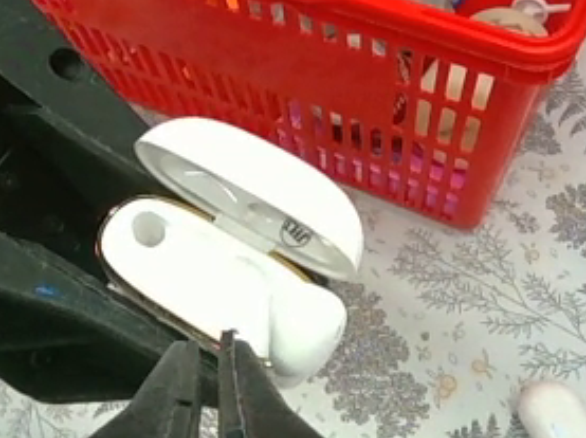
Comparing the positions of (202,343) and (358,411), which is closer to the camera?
(202,343)

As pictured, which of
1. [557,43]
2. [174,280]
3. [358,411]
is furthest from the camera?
[358,411]

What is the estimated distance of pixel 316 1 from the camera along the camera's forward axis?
1.441 ft

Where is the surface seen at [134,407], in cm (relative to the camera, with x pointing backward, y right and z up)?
(-10.5, -2.0, -2.4)

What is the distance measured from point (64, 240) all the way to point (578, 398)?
0.433 metres

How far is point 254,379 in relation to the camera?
0.120m

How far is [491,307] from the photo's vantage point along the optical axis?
60.1 cm

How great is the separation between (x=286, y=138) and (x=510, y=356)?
0.738ft

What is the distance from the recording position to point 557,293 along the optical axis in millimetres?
603

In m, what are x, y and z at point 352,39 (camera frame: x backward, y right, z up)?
(-0.487, 0.033, 0.103)

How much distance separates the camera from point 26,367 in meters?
0.211

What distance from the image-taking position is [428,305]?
1.987 ft

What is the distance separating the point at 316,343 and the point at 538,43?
0.946 ft

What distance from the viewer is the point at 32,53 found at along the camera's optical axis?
0.194 m

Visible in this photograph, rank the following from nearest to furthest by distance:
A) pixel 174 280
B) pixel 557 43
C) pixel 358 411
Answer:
pixel 174 280 < pixel 557 43 < pixel 358 411

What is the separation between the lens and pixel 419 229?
63.8 cm

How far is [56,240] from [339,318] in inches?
3.78

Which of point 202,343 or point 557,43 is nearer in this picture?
point 202,343

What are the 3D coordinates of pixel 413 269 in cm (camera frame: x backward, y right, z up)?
(-62.1, 8.7, -3.8)

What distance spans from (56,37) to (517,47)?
27.0cm

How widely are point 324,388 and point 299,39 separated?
238mm

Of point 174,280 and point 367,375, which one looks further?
point 367,375

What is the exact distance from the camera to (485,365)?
1.903ft
